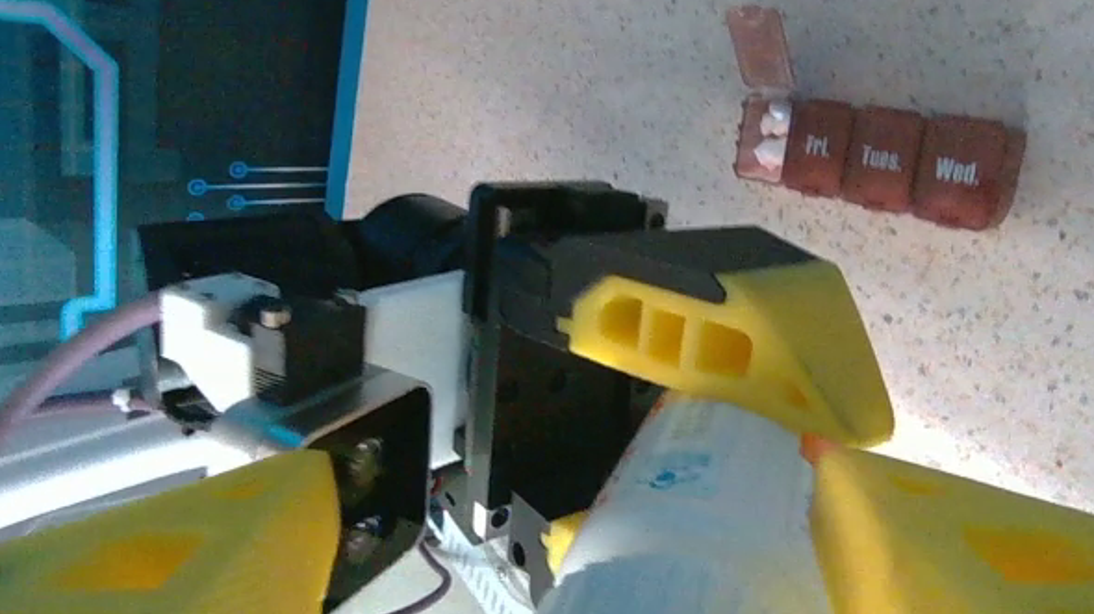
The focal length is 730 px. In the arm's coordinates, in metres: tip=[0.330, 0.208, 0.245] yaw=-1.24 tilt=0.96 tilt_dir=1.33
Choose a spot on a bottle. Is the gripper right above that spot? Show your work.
Bottle: pixel (690, 525)
Spot straight below the gripper: (820, 408)
Gap right in the picture ≈ 0.003 m
Gap up in the picture ≈ -0.010 m
Picture right, in the arm's axes = (cos(yaw), sin(yaw)) = (cos(-1.24), sin(-1.24)) = (0.325, -0.946)
Picture up, in the arm's axes = (-sin(yaw), cos(yaw)) = (0.946, 0.325)
Move = gap right × picture right + gap up × picture up = 0.003 × (0.325, -0.946) + (-0.010) × (0.946, 0.325) = (-0.008, -0.006) m
Goal = tip + move = (0.330, 0.208) + (-0.008, -0.006) = (0.322, 0.202) m
Distance to move = √((-0.008)² + (-0.006)²) = 0.010 m
Lined up (within 0.02 m)? 0.010 < 0.02, so yes
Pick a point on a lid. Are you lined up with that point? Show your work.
Lid: pixel (759, 47)
Spot straight below the gripper: (820, 408)
Gap right in the picture ≈ -0.113 m
Gap up in the picture ≈ 0.105 m
Picture right, in the arm's axes = (cos(yaw), sin(yaw)) = (cos(-1.24), sin(-1.24)) = (0.325, -0.946)
Picture up, in the arm's axes = (-sin(yaw), cos(yaw)) = (0.946, 0.325)
Move = gap right × picture right + gap up × picture up = -0.113 × (0.325, -0.946) + 0.105 × (0.946, 0.325) = (0.063, 0.141) m
Goal = tip + move = (0.330, 0.208) + (0.063, 0.141) = (0.393, 0.349) m
Distance to move = √(0.063² + 0.141²) = 0.154 m
Lined up (within 0.02 m)? 0.154 ≥ 0.02, so no
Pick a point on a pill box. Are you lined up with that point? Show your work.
Pill box: pixel (885, 164)
Spot straight below the gripper: (820, 408)
Gap right in the picture ≈ -0.066 m, ignoring height (the point only appears right of the landing spot because of the viewpoint)
Gap up in the picture ≈ 0.054 m
Picture right, in the arm's axes = (cos(yaw), sin(yaw)) = (cos(-1.24), sin(-1.24)) = (0.325, -0.946)
Picture up, in the arm's axes = (-sin(yaw), cos(yaw)) = (0.946, 0.325)
Move = gap right × picture right + gap up × picture up = -0.066 × (0.325, -0.946) + 0.054 × (0.946, 0.325) = (0.030, 0.080) m
Goal = tip + move = (0.330, 0.208) + (0.030, 0.080) = (0.360, 0.288) m
Distance to move = √(0.030² + 0.080²) = 0.085 m
Lined up (within 0.02 m)? 0.085 ≥ 0.02, so no
